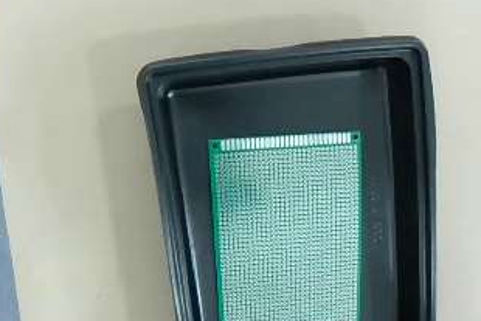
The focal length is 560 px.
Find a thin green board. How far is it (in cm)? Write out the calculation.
Location: (284, 189)
Endpoints: (216, 246), (360, 238)
Size in the image = √((360 - 216)² + (246 - 238)²) = 144 px
Real size ≈ 7.8 cm
Distance = focal length · real size / size in the image = 560 · 7.8 / 144 = 30.3 cm
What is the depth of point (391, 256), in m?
0.294
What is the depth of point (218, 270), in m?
0.294
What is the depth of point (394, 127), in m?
0.272
